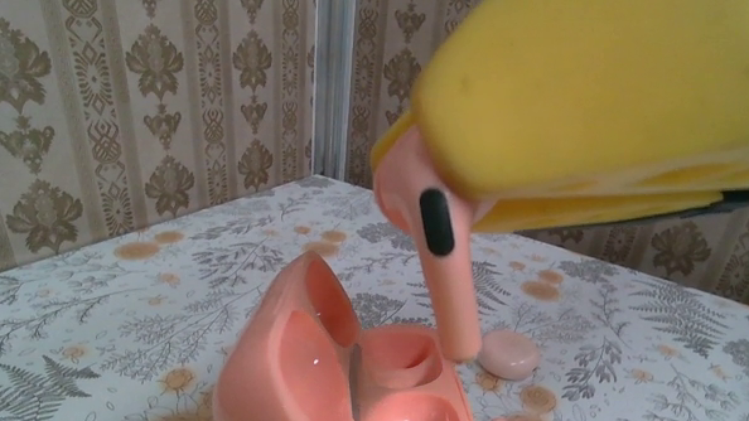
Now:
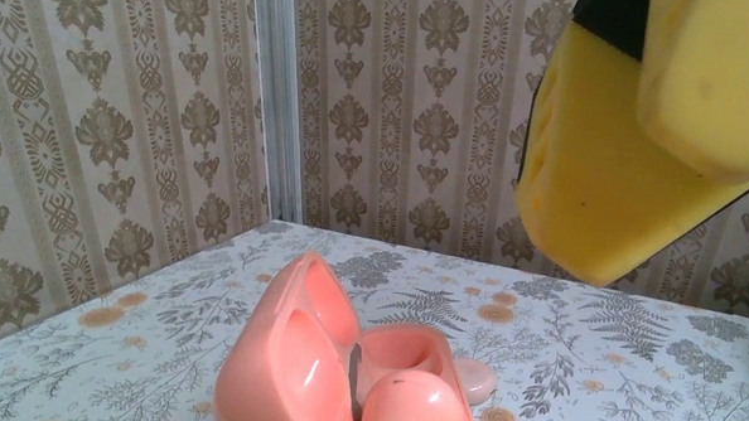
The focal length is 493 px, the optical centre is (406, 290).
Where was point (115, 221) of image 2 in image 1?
[158, 156]
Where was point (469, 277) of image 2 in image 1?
[514, 252]
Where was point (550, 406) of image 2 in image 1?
[594, 391]
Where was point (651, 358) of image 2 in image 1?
[705, 354]
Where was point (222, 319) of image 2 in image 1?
[257, 266]
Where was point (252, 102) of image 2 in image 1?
[306, 49]
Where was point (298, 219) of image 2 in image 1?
[340, 176]
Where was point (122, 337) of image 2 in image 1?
[156, 272]
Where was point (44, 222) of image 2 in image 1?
[88, 148]
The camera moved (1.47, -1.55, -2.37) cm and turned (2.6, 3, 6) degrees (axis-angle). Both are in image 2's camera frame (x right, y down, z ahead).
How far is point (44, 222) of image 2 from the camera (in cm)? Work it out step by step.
Match in image 1: (88, 148)
Lens distortion: small
Without the rotation = (88, 148) rotated by (-2.6, -3, -6) degrees = (41, 203)
Shift in y = 203 - 222 = -19 px
Pixels from centre = 203 - 290 = -87 px
Depth = (focal length * move down - pixels from centre * move ahead) / shift = (493 * (-1.55) - (-87) * (-2.37)) / (-19) = (-764.15 - 206.19) / (-19) = -970.34 / (-19) = 51.1 cm
